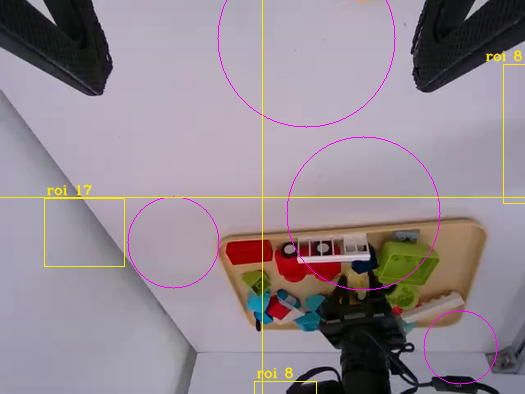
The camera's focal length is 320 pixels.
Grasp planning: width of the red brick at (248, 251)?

3.6 cm

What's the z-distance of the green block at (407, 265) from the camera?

44.8 cm

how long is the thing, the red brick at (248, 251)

6.9 cm

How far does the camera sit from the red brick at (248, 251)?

47.4 cm

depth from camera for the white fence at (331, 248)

44.6 cm

